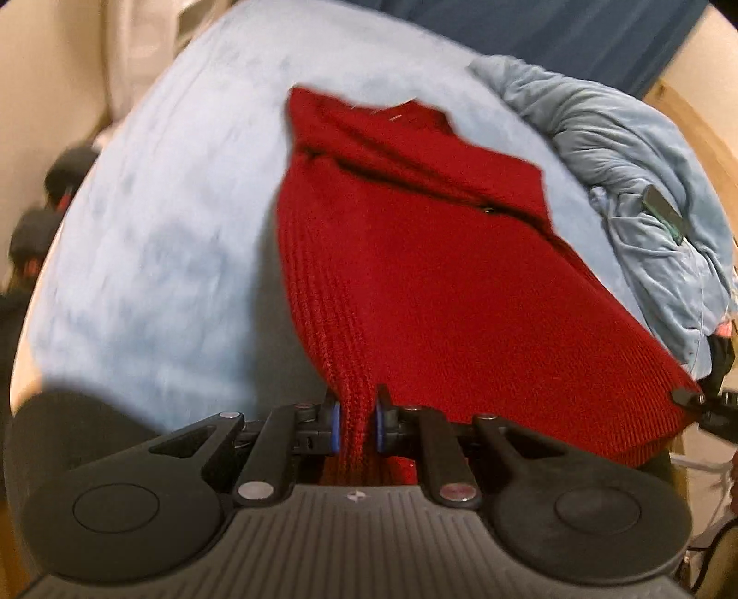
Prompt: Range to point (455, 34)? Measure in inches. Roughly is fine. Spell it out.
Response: Forty-three inches.

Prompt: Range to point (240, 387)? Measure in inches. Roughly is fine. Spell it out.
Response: Ten inches.

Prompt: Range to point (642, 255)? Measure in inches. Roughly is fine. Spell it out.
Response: Twenty-three inches.

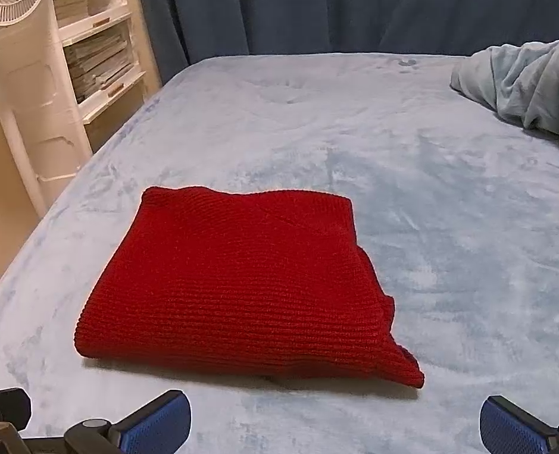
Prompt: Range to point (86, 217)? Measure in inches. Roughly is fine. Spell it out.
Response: Twenty-seven inches.

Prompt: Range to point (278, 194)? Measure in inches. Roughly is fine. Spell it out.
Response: Twenty-one inches.

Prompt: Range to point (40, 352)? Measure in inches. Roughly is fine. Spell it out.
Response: Eighteen inches.

